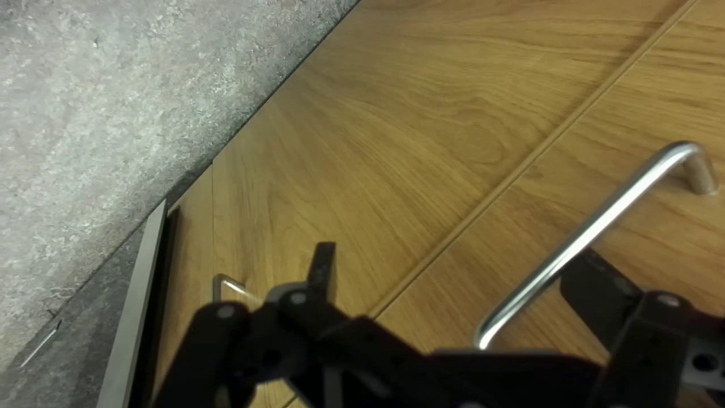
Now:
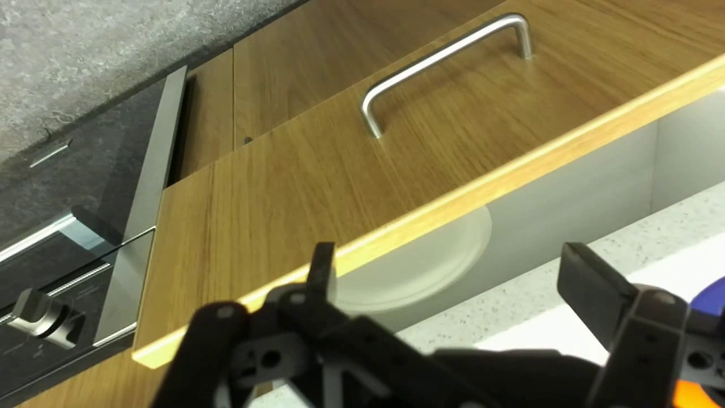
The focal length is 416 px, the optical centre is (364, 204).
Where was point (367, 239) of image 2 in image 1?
out of view
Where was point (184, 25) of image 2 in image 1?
[161, 157]
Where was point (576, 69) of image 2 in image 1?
out of view
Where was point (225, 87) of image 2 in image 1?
[205, 210]
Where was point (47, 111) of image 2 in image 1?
[46, 292]
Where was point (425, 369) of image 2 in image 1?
on the gripper
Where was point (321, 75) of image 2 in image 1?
[301, 161]
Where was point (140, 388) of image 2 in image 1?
out of view
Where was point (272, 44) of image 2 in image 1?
[247, 146]
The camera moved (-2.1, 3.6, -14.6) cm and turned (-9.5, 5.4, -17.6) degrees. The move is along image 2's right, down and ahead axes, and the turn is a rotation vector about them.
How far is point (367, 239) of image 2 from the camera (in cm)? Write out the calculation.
Match in image 1: out of view, so can't triangulate
Depth ≈ 20.7 cm
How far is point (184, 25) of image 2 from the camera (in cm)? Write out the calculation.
Match in image 1: (161, 157)
Lens distortion: small
Without the rotation = (161, 157) rotated by (9.5, -5.4, 17.6) degrees = (137, 9)
Parallax in x = 137 − 184 = -47 px
Pixels from centre = 137 − 364 = -227 px
Depth = (focal length × move right − pixels from centre × move ahead) / parallax = (416 × (-2.1) − (-227) × (-14.6)) / (-47) = (-873.6 − 3314.2) / (-47) = -4187.8 / (-47) = 89.1 cm
